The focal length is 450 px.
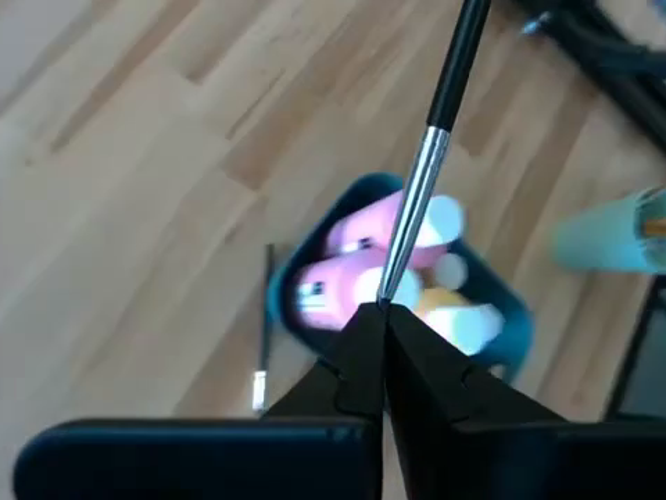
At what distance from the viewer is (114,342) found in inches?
13.07

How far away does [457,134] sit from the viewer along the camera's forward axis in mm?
465

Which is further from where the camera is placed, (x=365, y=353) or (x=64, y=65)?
(x=64, y=65)

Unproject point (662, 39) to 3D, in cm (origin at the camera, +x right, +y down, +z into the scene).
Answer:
(45.1, -28.8, 60.5)

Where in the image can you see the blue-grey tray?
[505, 309]

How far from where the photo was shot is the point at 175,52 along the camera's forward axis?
1.213 feet

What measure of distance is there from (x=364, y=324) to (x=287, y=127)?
33.4 centimetres

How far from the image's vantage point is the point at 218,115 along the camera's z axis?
377 mm

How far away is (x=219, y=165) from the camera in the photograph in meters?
0.374

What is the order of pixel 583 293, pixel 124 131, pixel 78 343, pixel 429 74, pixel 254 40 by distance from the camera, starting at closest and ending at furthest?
pixel 78 343 → pixel 124 131 → pixel 254 40 → pixel 429 74 → pixel 583 293

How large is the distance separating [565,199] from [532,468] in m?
0.540

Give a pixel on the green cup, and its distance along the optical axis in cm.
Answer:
(613, 236), 41.4 cm

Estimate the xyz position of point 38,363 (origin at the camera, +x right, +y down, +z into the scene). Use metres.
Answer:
(-0.206, 0.079, 0.313)

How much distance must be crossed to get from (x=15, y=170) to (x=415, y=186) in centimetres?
33.1

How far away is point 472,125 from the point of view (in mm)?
474

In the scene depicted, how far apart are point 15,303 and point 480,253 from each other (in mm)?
402

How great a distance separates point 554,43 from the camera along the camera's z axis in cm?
53.1

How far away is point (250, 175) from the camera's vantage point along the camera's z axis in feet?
1.254

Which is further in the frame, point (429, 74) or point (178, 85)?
point (429, 74)
